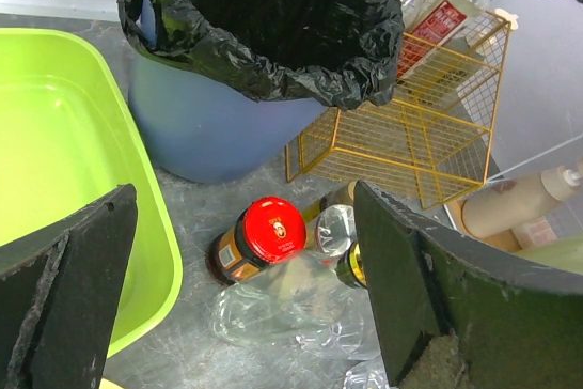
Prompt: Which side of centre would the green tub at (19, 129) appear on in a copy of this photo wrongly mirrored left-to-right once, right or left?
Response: right

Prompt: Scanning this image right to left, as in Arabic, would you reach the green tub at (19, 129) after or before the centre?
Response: after

